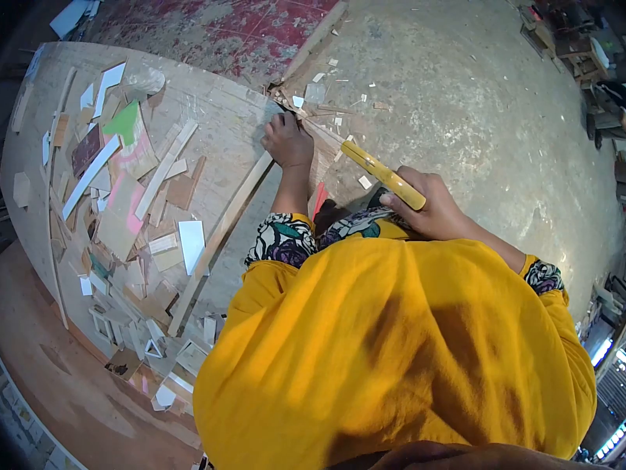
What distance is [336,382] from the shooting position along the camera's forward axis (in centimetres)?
15.8

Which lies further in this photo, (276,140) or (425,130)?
(425,130)

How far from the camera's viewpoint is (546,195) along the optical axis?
116.3 centimetres

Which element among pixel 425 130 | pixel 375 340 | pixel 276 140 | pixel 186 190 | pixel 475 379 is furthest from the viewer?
pixel 425 130

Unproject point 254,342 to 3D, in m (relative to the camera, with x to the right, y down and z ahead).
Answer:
(-0.053, 0.096, 0.196)

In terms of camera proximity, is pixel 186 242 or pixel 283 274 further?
pixel 186 242

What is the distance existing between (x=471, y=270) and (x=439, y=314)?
6.0 cm

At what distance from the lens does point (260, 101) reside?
0.466m

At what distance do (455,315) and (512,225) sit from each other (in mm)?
1620

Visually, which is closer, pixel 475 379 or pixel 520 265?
pixel 475 379

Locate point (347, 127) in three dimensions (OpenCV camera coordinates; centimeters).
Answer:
(17.0, -55.0, 113.3)

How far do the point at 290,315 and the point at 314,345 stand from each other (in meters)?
0.040

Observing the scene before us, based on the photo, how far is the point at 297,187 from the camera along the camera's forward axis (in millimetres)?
432

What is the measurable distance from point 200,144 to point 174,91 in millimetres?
181

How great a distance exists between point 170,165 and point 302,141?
32.2 centimetres

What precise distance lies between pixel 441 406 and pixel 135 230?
27.51 inches

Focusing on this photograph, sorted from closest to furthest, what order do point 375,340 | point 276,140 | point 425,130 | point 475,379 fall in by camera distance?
point 475,379 → point 375,340 → point 276,140 → point 425,130

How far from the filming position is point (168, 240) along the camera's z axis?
52.8 centimetres

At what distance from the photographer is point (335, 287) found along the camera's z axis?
9.02 inches

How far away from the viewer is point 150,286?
0.569 metres

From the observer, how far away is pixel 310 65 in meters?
1.048

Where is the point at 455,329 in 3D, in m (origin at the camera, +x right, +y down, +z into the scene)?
(0.117, 0.077, 0.163)

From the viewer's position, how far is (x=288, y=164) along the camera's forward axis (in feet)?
1.485
